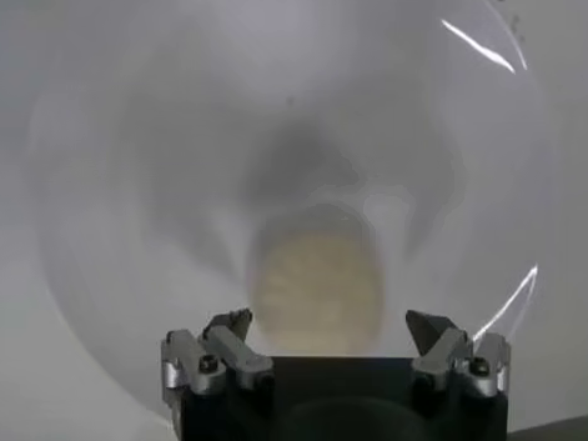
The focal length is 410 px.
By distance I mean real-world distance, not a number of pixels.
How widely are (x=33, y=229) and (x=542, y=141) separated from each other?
340 mm

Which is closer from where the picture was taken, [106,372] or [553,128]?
[106,372]

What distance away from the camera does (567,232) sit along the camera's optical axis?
29.1 centimetres

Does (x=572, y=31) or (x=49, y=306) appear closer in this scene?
(x=49, y=306)

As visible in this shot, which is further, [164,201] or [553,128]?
[553,128]

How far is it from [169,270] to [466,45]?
242 mm

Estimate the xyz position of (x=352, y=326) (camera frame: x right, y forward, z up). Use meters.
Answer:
(0.039, 0.271, -0.071)

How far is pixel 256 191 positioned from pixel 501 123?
0.172m

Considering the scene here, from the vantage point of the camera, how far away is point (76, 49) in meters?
0.232

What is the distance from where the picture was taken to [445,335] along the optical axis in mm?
178

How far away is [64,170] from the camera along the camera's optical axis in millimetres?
241

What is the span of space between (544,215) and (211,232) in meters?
0.233

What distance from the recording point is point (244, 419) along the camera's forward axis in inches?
5.28

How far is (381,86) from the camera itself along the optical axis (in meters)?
0.269

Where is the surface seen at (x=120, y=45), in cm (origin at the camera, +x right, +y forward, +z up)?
(-10.0, 23.9, 10.1)

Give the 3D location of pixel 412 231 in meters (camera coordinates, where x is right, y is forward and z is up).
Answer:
(0.081, 0.275, -0.008)

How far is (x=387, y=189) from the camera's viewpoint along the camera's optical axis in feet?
0.894

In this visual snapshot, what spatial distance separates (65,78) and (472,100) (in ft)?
0.826

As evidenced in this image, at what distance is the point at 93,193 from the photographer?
0.812ft

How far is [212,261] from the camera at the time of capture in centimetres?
26.2

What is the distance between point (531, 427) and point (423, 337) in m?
0.172
